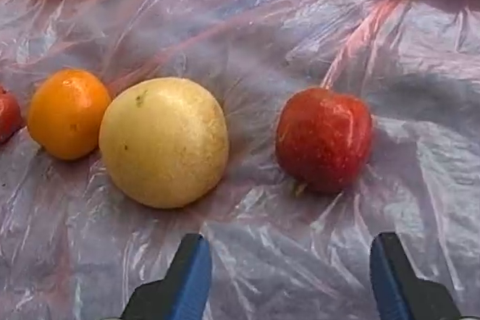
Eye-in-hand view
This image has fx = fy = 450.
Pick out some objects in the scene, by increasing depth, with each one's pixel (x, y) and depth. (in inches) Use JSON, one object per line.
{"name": "red apple", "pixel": [323, 136], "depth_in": 5.7}
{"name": "round yellow pear", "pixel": [163, 142], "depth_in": 5.9}
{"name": "orange fruit", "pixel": [65, 114], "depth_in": 6.9}

